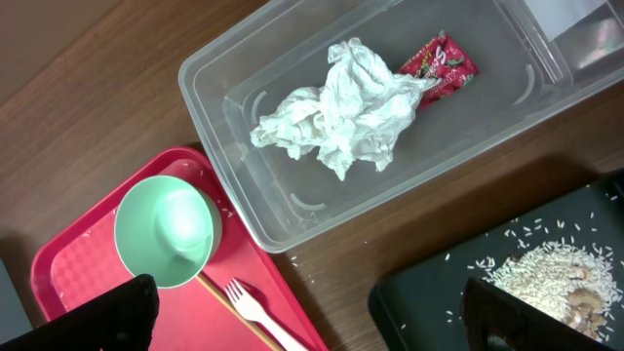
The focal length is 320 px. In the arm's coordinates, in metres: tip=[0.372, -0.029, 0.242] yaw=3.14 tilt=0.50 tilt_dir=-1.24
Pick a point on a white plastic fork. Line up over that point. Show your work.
White plastic fork: pixel (248, 306)
Spot straight below the gripper: (351, 217)
Gap right in the image: about -0.115 m
Gap up in the image: about -0.102 m
Image right, in the arm's axes = (cos(yaw), sin(yaw)) = (cos(3.14), sin(3.14)) = (-1.000, 0.002)
Image up, in the arm's axes = (-sin(yaw), cos(yaw)) = (-0.002, -1.000)
Move = gap right * image right + gap up * image up = -0.115 * (-1.000, 0.002) + (-0.102) * (-0.002, -1.000) = (0.115, 0.102) m
Target = tip + move = (0.372, -0.029) + (0.115, 0.102) = (0.487, 0.073) m
Distance to move = sqrt(0.115^2 + 0.102^2) = 0.154 m
Lined up already (within 0.02 m)? 0.154 >= 0.02, so no
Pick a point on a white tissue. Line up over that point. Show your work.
White tissue: pixel (345, 117)
Spot straight below the gripper: (351, 217)
Gap right in the image: about -0.004 m
Gap up in the image: about 0.099 m
Image right, in the arm's axes = (cos(yaw), sin(yaw)) = (cos(3.14), sin(3.14)) = (-1.000, 0.002)
Image up, in the arm's axes = (-sin(yaw), cos(yaw)) = (-0.002, -1.000)
Move = gap right * image right + gap up * image up = -0.004 * (-1.000, 0.002) + 0.099 * (-0.002, -1.000) = (0.004, -0.099) m
Target = tip + move = (0.372, -0.029) + (0.004, -0.099) = (0.376, -0.128) m
Distance to move = sqrt(0.004^2 + (-0.099)^2) = 0.099 m
Lined up already (within 0.02 m)? 0.099 >= 0.02, so no
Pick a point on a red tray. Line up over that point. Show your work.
Red tray: pixel (79, 269)
Spot straight below the gripper: (351, 217)
Gap right in the image: about -0.350 m
Gap up in the image: about -0.077 m
Image right, in the arm's axes = (cos(yaw), sin(yaw)) = (cos(3.14), sin(3.14)) = (-1.000, 0.002)
Image up, in the arm's axes = (-sin(yaw), cos(yaw)) = (-0.002, -1.000)
Move = gap right * image right + gap up * image up = -0.350 * (-1.000, 0.002) + (-0.077) * (-0.002, -1.000) = (0.350, 0.076) m
Target = tip + move = (0.372, -0.029) + (0.350, 0.076) = (0.722, 0.047) m
Distance to move = sqrt(0.350^2 + 0.076^2) = 0.358 m
Lined up already (within 0.02 m)? 0.358 >= 0.02, so no
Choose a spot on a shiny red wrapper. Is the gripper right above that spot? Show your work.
Shiny red wrapper: pixel (441, 61)
Spot straight below the gripper: (351, 217)
Gap right in the image: about 0.088 m
Gap up in the image: about 0.155 m
Image right, in the arm's axes = (cos(yaw), sin(yaw)) = (cos(3.14), sin(3.14)) = (-1.000, 0.002)
Image up, in the arm's axes = (-sin(yaw), cos(yaw)) = (-0.002, -1.000)
Move = gap right * image right + gap up * image up = 0.088 * (-1.000, 0.002) + 0.155 * (-0.002, -1.000) = (-0.088, -0.155) m
Target = tip + move = (0.372, -0.029) + (-0.088, -0.155) = (0.284, -0.184) m
Distance to move = sqrt((-0.088)^2 + (-0.155)^2) = 0.178 m
Lined up (within 0.02 m)? 0.178 >= 0.02, so no
